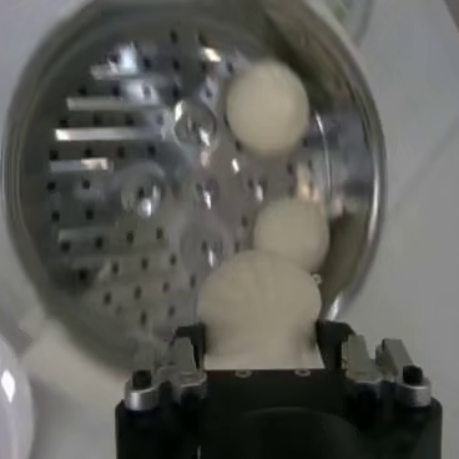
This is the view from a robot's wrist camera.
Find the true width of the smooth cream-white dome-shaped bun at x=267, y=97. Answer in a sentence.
I'd put it at 0.075 m.
